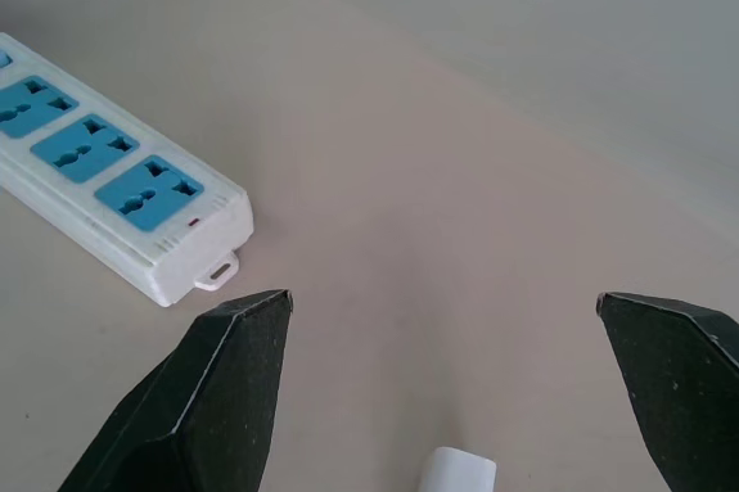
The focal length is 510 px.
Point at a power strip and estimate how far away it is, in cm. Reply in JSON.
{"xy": [167, 221], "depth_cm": 21.0}
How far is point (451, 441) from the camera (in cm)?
20.4
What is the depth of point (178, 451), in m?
0.058
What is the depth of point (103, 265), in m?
0.227
